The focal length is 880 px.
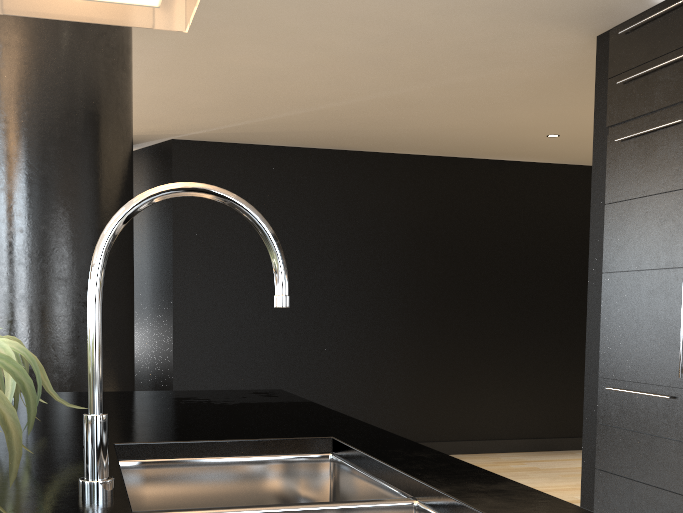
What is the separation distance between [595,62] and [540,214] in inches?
132

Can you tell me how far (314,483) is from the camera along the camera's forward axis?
1698mm

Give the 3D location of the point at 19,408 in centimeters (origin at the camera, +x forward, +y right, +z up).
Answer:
(214, -80, -37)

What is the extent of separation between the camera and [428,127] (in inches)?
276

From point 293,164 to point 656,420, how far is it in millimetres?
4508

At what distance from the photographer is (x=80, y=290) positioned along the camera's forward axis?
143 inches

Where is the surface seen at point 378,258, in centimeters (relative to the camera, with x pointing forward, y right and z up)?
(799, 33, -2)

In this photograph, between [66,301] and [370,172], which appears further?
[370,172]

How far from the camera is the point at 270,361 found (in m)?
7.65

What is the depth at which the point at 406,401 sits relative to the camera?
7.99 meters

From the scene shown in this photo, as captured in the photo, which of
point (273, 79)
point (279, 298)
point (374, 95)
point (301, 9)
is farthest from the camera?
point (374, 95)

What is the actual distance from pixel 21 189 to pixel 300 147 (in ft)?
14.7

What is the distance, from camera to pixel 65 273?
3.57 m

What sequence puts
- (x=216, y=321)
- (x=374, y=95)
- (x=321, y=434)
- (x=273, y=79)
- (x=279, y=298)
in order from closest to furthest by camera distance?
(x=279, y=298), (x=321, y=434), (x=273, y=79), (x=374, y=95), (x=216, y=321)

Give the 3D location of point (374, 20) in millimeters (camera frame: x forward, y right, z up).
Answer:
(4524, 160, 1137)

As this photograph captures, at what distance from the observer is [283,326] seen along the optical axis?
7.70m

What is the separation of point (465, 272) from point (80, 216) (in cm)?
509

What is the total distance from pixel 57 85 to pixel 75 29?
0.25m

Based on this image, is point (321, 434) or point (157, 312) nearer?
point (321, 434)

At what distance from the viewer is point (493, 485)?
1241mm

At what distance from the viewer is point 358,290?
7919mm

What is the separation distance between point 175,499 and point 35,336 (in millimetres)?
2066

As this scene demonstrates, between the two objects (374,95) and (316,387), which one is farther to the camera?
(316,387)
